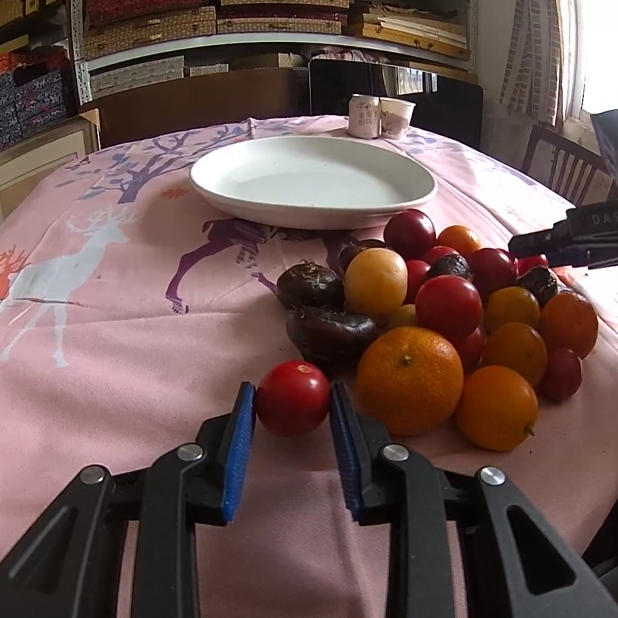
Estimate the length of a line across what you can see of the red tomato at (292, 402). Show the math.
True size: about 2.9 cm
Endpoints: (292, 360), (292, 437)
Apparent size = 437 - 360 = 77 px
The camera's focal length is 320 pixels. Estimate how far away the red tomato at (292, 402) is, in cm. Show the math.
Depth = focal length * true size / apparent size = 320 * 2.9 / 77 = 12.1 cm
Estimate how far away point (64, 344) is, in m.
0.170
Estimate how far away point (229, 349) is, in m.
0.173
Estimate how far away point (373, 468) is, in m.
0.075
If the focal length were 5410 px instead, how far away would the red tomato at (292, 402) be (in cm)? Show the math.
Depth = focal length * true size / apparent size = 5410 * 2.9 / 77 = 203.8 cm
